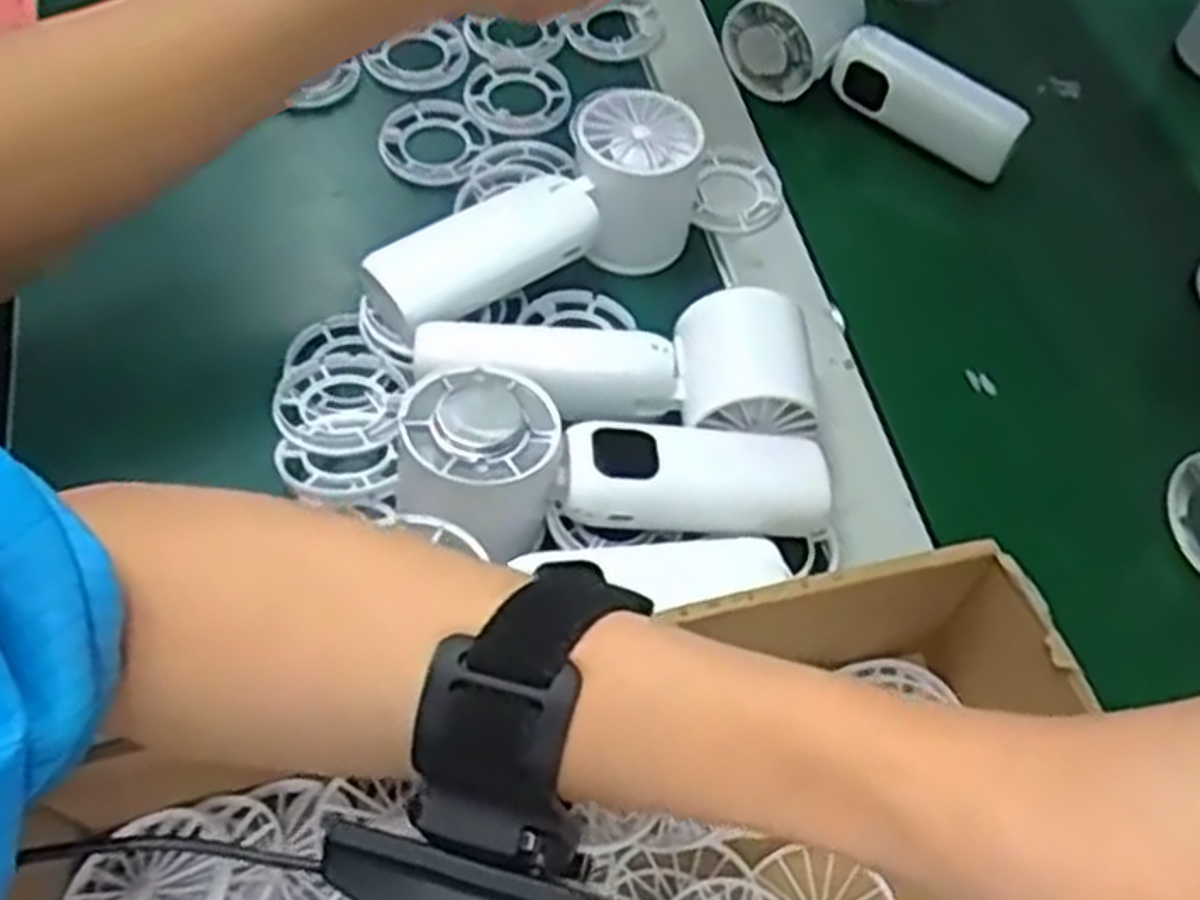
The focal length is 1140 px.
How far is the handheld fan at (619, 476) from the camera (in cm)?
40.8
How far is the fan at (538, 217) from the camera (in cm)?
48.3
